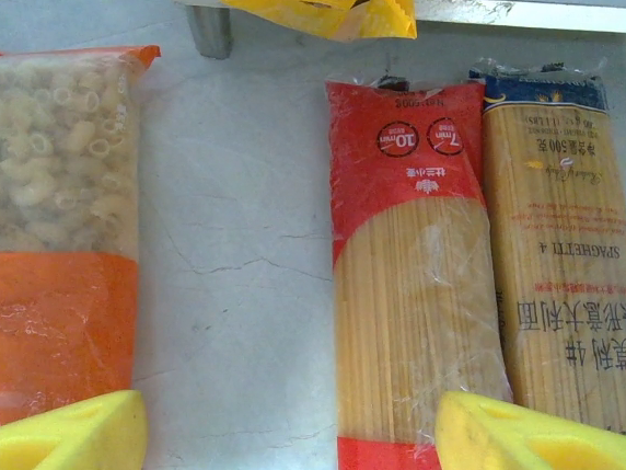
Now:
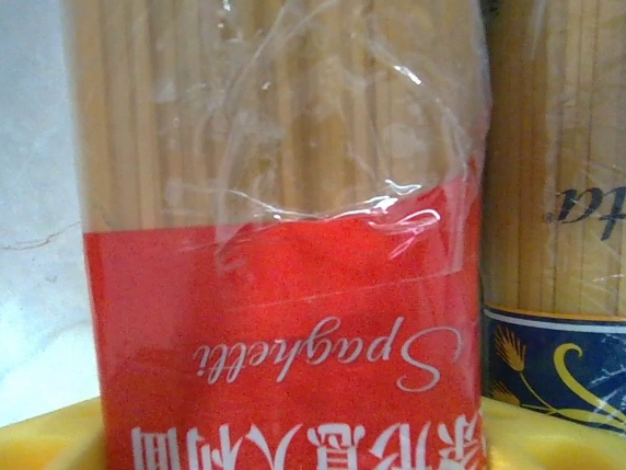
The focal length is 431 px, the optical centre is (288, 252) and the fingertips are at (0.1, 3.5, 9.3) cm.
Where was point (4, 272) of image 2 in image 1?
[295, 449]
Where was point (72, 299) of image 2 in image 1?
[322, 464]
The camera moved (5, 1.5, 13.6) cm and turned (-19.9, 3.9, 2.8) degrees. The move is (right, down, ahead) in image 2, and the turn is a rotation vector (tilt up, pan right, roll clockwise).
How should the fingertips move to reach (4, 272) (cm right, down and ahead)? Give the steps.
In image 1: (295, 449)
Lens distortion: small
Corrected for the turn = (295, 449) rotated by (19.9, -3.9, -2.8) degrees = (271, 287)
Parallax in x = 271 - 4 = 267 px
Pixels from centre = 271 - 288 = -17 px
Depth = (focal length * move right - pixels from centre * move ahead) / parallax = (431 * 5 - (-17) * 13.6) / 267 = (2155 - (-231.2)) / 267 = 2386.2 / 267 = 8.9 cm
Right of the camera = (x - centre x) * depth / focal length = (4 - 288) * 8.9 / 431 = -5.9 cm
Down from the camera = (y - centre y) * depth / focal length = (272 - 252) * 8.9 / 431 = 0.4 cm
From the fingertips = (right, down, depth) - fingertips = (-5.9, 0.4, 8.9) - (0.1, 3.5, 9.3) = (-6.0, -3.1, -0.4) cm
Would the fingertips close on that exact spot? no
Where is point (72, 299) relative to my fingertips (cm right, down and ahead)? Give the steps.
In image 1: (322, 464)
Lens distortion: small
Corrected for the turn = (322, 464) rotated by (19.9, -3.9, -2.8) degrees = (296, 298)
Parallax in x = 296 - 72 = 224 px
Pixels from centre = 296 - 288 = 8 px
Depth = (focal length * move right - pixels from centre * move ahead) / parallax = (431 * 5 - 8 * 13.6) / 224 = (2155 - 108.8) / 224 = 2046.2 / 224 = 9.1 cm
Right of the camera = (x - centre x) * depth / focal length = (72 - 288) * 9.1 / 431 = -4.6 cm
Down from the camera = (y - centre y) * depth / focal length = (299 - 252) * 9.1 / 431 = 1.0 cm
From the fingertips = (right, down, depth) - fingertips = (-4.6, 1.0, 9.1) - (0.1, 3.5, 9.3) = (-4.7, -2.5, -0.2) cm
Would the fingertips close on that exact spot? no
